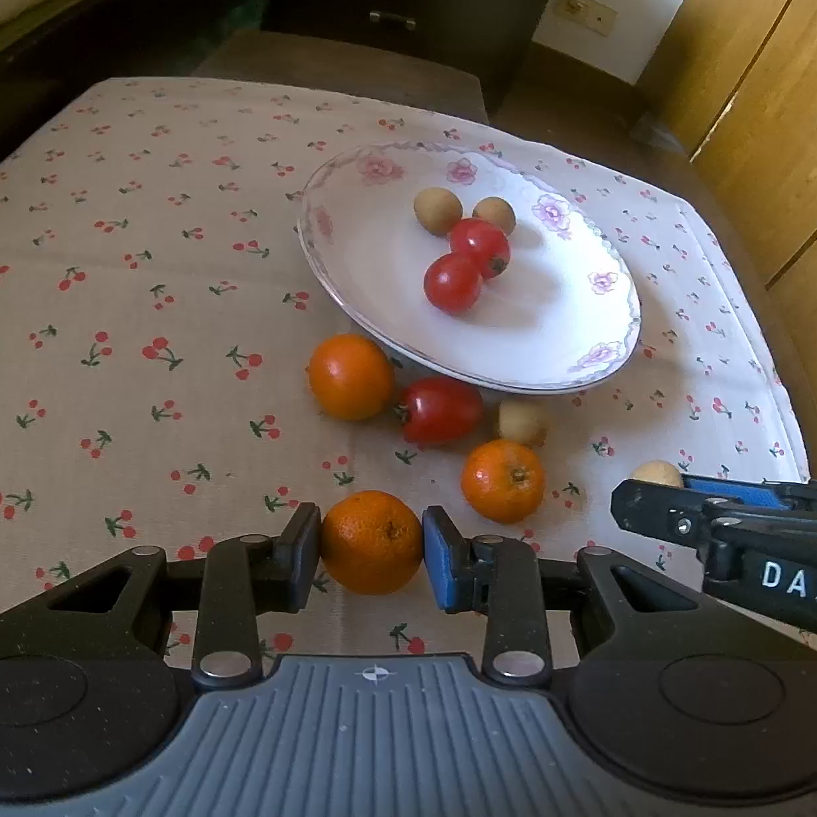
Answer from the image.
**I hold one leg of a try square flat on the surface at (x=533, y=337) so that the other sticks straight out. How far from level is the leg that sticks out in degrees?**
82 degrees

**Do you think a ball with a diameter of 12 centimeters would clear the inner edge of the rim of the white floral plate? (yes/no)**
yes

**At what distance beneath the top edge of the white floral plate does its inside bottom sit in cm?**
3 centimeters

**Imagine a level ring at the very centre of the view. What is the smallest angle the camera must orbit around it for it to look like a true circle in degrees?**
35 degrees

